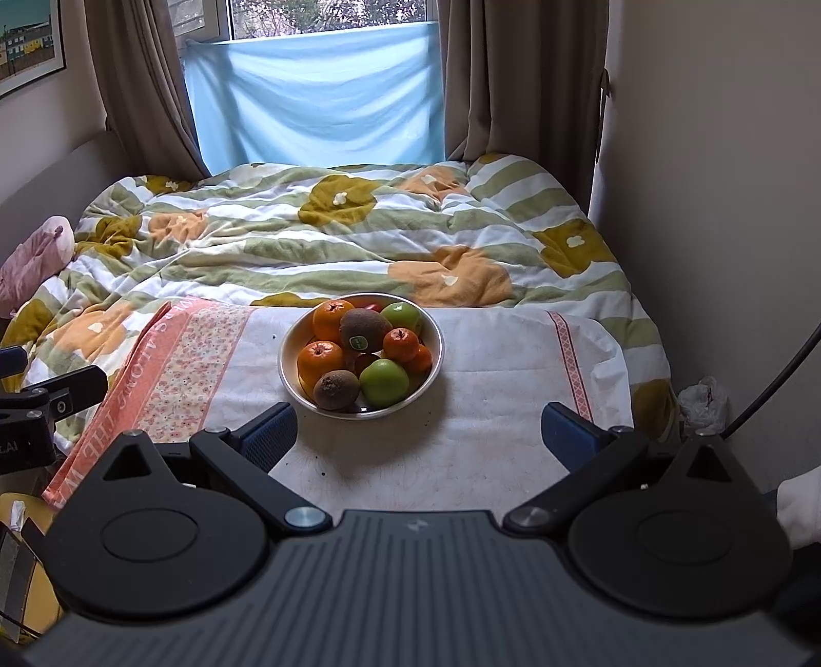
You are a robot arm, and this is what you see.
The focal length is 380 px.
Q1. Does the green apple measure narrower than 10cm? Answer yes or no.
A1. yes

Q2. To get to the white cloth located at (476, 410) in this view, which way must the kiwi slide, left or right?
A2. right

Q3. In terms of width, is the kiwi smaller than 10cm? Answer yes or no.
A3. yes

